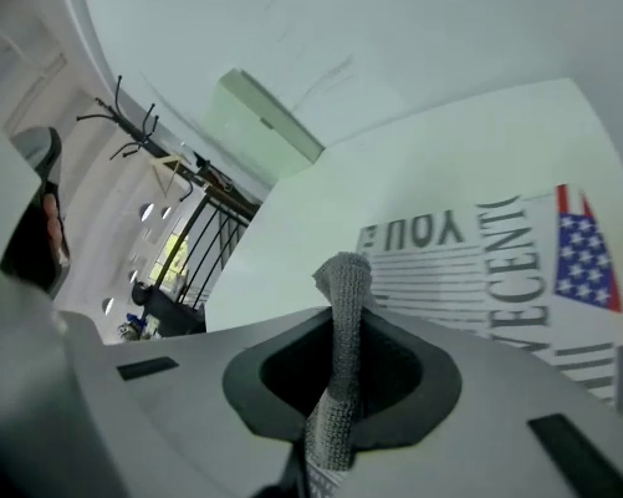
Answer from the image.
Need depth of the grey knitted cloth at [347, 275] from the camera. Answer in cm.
9.8
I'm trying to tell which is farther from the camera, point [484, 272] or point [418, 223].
point [418, 223]
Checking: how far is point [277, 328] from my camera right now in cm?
8.5
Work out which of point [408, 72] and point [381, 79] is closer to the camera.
point [408, 72]
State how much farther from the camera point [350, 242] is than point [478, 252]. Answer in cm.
14.7
